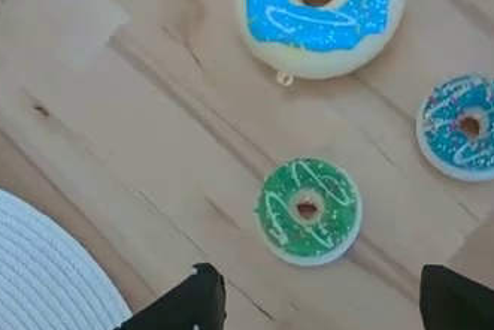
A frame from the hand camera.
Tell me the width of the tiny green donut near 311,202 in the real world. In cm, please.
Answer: 4.7
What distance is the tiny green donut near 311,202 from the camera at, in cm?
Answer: 22.8
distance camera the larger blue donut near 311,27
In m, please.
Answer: 0.222
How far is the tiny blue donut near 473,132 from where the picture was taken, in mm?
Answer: 222
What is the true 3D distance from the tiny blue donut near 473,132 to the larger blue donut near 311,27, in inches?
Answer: 3.5
